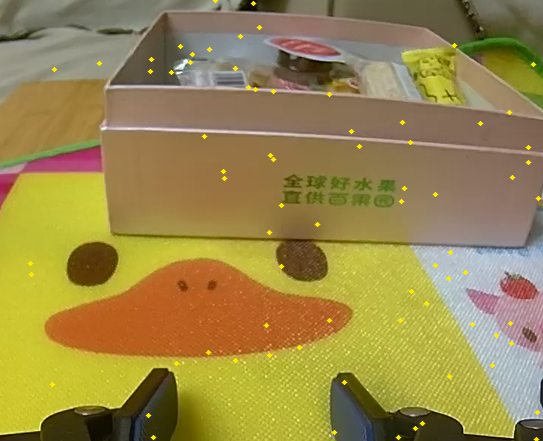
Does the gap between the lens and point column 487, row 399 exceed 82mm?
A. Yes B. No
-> A
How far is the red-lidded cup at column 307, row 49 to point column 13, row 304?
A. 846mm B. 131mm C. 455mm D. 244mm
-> D
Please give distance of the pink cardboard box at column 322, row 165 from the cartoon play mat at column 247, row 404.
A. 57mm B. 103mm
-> B
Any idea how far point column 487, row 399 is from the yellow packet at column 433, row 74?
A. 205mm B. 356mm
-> A
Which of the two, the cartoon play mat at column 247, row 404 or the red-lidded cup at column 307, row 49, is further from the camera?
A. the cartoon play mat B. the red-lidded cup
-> B
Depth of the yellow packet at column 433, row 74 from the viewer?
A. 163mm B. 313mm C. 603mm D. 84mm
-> B
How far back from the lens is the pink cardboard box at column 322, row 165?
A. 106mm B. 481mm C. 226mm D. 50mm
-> C
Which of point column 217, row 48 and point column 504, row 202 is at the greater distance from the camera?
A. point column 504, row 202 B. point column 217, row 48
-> B
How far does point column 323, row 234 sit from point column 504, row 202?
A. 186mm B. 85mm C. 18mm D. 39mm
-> B
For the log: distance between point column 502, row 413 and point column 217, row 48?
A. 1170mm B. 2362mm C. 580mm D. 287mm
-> D
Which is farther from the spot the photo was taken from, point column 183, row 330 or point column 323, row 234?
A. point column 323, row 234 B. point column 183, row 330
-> A
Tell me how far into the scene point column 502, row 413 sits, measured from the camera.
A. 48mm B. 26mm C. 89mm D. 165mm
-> D
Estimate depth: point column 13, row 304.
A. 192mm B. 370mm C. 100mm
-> A
